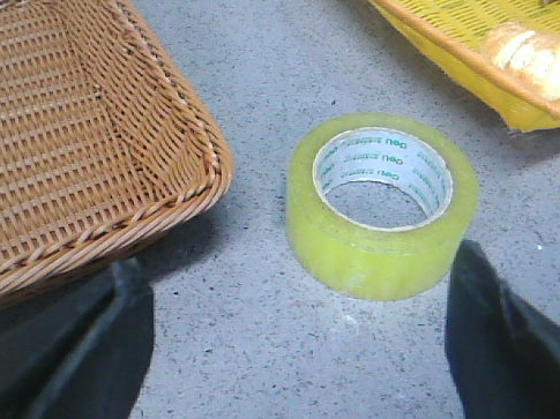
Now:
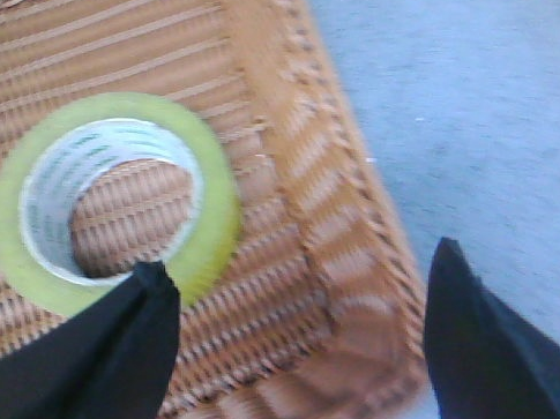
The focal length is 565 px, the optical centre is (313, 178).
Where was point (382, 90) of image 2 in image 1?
[203, 77]
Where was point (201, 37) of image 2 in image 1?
[51, 47]
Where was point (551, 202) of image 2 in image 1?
hidden
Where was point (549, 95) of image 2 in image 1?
[329, 71]
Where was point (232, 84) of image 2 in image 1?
[76, 72]
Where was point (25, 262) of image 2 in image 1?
out of view
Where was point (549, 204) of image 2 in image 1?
hidden
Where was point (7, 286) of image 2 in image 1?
out of view
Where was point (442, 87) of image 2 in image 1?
[249, 72]
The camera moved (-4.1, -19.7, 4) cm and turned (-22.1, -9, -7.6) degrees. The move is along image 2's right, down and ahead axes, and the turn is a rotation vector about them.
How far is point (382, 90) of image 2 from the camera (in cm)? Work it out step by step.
Match in image 1: (203, 77)
Lens distortion: small
With the camera's turn undone = (203, 77) rotated by (22.1, 9, 7.6) degrees = (316, -184)
Shift in y = -184 - 90 = -274 px
Pixels from centre = -184 - 178 = -362 px
Depth = (focal length · move down - pixels from centre · move ahead) / shift = (565 · (-19.7) - (-362) · 4) / (-274) = (-11130.5 - (-1448)) / (-274) = -9682.5 / (-274) = 35.3 cm
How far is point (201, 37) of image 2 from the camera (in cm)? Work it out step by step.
Match in image 1: (51, 47)
Lens distortion: small
With the camera's turn undone = (51, 47) rotated by (22.1, 9, 7.6) degrees = (151, -237)
Shift in y = -237 - 37 = -274 px
Pixels from centre = -237 - 178 = -415 px
Depth = (focal length · move down - pixels from centre · move ahead) / shift = (565 · (-19.7) - (-415) · 4) / (-274) = (-11130.5 - (-1660)) / (-274) = -9470.5 / (-274) = 34.6 cm
